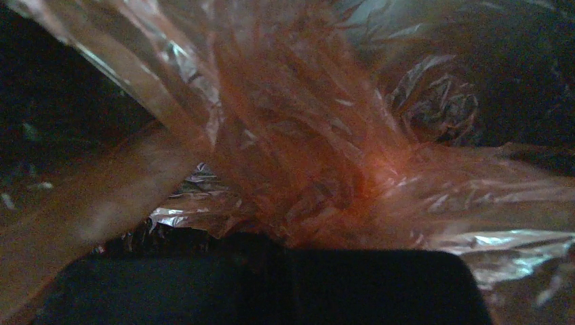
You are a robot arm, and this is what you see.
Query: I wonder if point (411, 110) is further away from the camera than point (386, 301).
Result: yes
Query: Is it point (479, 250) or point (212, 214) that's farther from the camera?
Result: point (212, 214)
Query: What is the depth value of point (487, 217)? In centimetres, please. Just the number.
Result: 8.6
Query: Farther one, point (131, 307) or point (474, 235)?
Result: point (474, 235)
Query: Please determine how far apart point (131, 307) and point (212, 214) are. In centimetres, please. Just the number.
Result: 7.9
